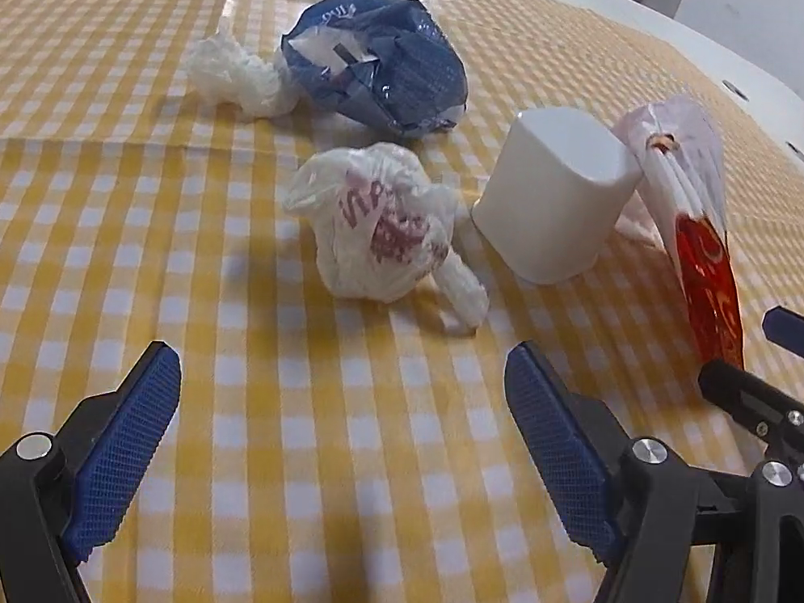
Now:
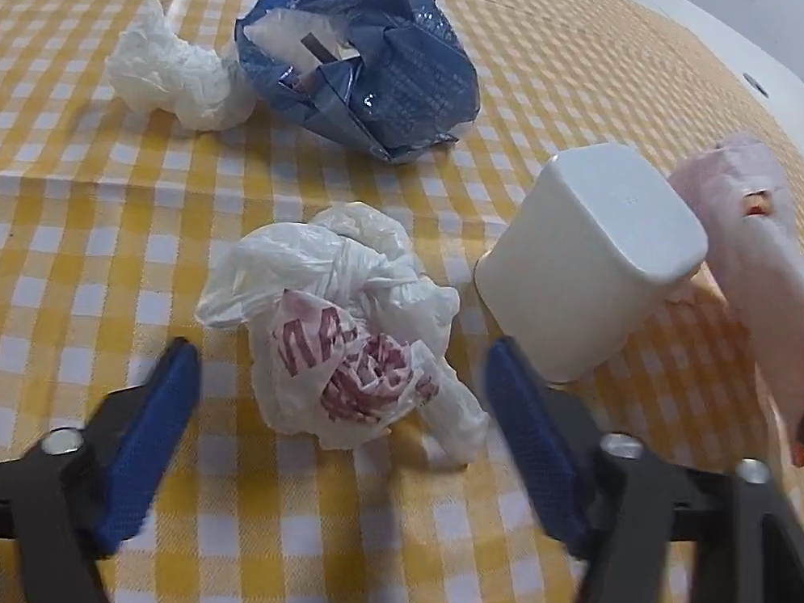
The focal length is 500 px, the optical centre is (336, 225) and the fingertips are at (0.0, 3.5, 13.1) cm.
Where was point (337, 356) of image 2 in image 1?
[382, 206]
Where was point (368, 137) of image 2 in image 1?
[386, 115]
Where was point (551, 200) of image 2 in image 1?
[521, 143]
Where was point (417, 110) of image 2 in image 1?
[421, 94]
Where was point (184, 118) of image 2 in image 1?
[246, 106]
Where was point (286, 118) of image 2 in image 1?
[324, 106]
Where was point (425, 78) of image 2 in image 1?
[426, 70]
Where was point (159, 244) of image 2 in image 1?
[236, 187]
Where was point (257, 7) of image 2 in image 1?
[297, 26]
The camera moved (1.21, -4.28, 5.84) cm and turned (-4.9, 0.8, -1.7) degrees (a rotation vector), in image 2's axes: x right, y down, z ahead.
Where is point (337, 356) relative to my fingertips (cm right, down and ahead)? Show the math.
In image 1: (382, 206)
Lens distortion: small
Corrected for the turn = (382, 206) rotated by (4.9, -0.8, 1.7) degrees = (376, 164)
Parallax in y = 164 - 356 = -192 px
Pixels from centre = 164 - 225 = -61 px
Depth = (focal length * move down - pixels from centre * move ahead) / parallax = (500 * (-4.28) - (-61) * 5.84) / (-192) = (-2140 - (-356.24)) / (-192) = -1783.76 / (-192) = 9.3 cm
Right of the camera = (x - centre x) * depth / focal length = (337 - 336) * 9.3 / 500 = 0.0 cm
Down from the camera = (y - centre y) * depth / focal length = (356 - 225) * 9.3 / 500 = 2.4 cm
Offset = (right, down, depth) - fingertips = (0.0, 2.4, 9.3) - (0.0, 3.5, 13.1) = (0.0, -1.1, -3.8) cm
Is that point where the fingertips would close? no
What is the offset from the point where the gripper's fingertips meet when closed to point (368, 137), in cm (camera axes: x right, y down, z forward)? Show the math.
In image 1: (386, 115)
Lens distortion: small
Corrected for the turn = (386, 115) rotated by (4.9, -0.8, 1.7) degrees = (384, 71)
Parallax in y = 71 - 137 = -66 px
Pixels from centre = 71 - 225 = -154 px
Depth = (focal length * move down - pixels from centre * move ahead) / parallax = (500 * (-4.28) - (-154) * 5.84) / (-66) = (-2140 - (-899.36)) / (-66) = -1240.64 / (-66) = 18.8 cm
Right of the camera = (x - centre x) * depth / focal length = (368 - 336) * 18.8 / 500 = 1.2 cm
Down from the camera = (y - centre y) * depth / focal length = (137 - 225) * 18.8 / 500 = -3.3 cm
Offset = (right, down, depth) - fingertips = (1.2, -3.3, 18.8) - (0.0, 3.5, 13.1) = (1.2, -6.8, 5.7) cm
Is that point where the fingertips would close? no
